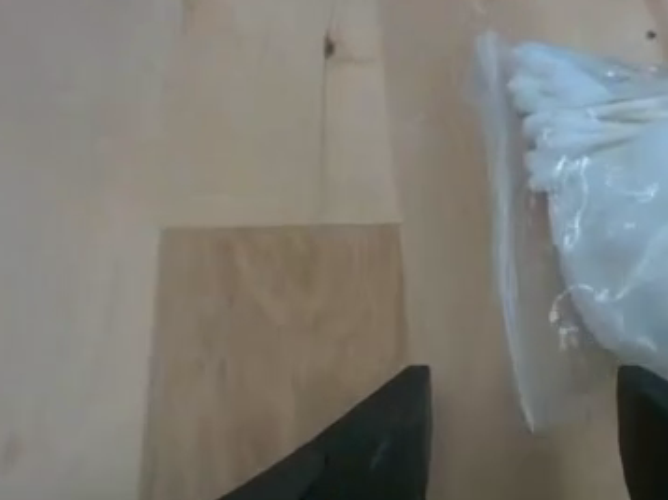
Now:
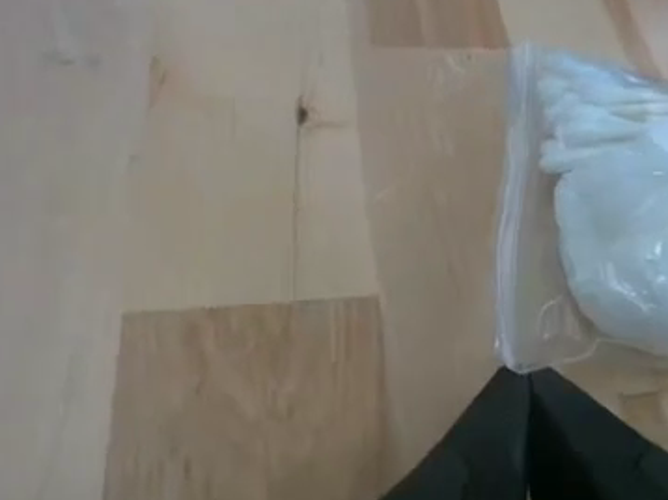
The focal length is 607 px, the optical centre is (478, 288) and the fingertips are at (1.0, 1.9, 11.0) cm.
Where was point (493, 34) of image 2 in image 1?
out of view
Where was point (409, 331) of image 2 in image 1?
[427, 258]
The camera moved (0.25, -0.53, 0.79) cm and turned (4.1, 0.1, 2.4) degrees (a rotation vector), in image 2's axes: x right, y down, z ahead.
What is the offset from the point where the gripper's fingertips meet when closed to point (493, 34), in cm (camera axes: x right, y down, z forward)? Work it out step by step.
Same point in image 1: out of view, so can't triangulate
Depth by eye: about 16.7 cm
Right of the camera = (x - centre x) * depth / focal length = (493 - 478) * 16.7 / 607 = 0.4 cm
Down from the camera = (y - centre y) * depth / focal length = (34 - 288) * 16.7 / 607 = -7.0 cm
From the fingertips = (right, down, depth) - fingertips = (0.4, -7.0, 16.7) - (1.0, 1.9, 11.0) = (-0.6, -8.9, 5.7) cm
Between the fingers? no
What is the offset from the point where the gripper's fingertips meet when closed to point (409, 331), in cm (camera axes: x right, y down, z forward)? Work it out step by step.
Same point in image 1: (427, 258)
Lens distortion: small
Without the rotation = (427, 258) rotated by (-4.1, -0.1, -2.4) degrees = (426, 304)
Disparity in y = 304 - 331 = -27 px
Pixels from centre = 304 - 288 = 16 px
Depth = (focal length * move down - pixels from centre * move ahead) / disparity = (607 * (-0.53) - 16 * 0.79) / (-27) = (-321.71 - 12.64) / (-27) = -334.35 / (-27) = 12.4 cm
Right of the camera = (x - centre x) * depth / focal length = (409 - 478) * 12.4 / 607 = -1.4 cm
Down from the camera = (y - centre y) * depth / focal length = (331 - 288) * 12.4 / 607 = 0.9 cm
From the fingertips = (right, down, depth) - fingertips = (-1.4, 0.9, 12.4) - (1.0, 1.9, 11.0) = (-2.4, -1.0, 1.4) cm
Between the fingers? no
